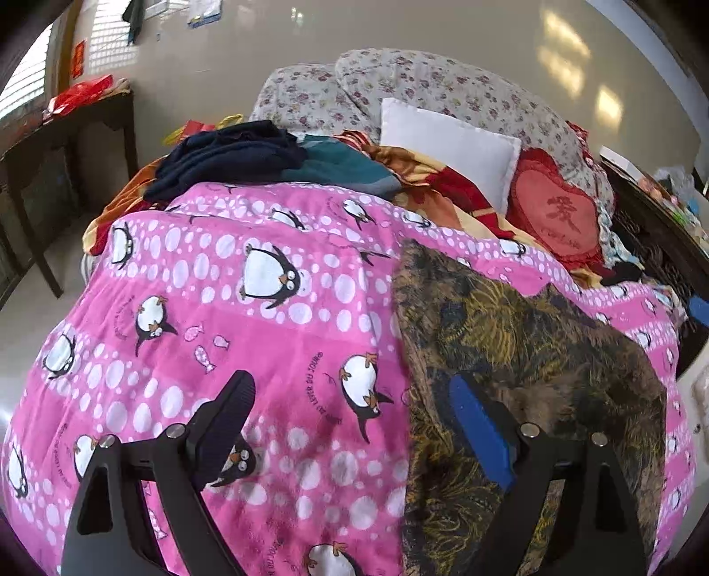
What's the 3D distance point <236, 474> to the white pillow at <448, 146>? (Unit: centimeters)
Looks like 73.3 cm.
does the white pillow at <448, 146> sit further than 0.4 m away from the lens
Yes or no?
Yes
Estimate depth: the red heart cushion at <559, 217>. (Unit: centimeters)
Looks like 59.1 cm.
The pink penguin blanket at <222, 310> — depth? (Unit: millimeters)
The pink penguin blanket at <222, 310> sits about 203 mm away.
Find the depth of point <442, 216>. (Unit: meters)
Its depth is about 0.537 m.
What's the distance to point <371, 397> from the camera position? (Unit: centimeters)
I'd estimate 17.5 cm.
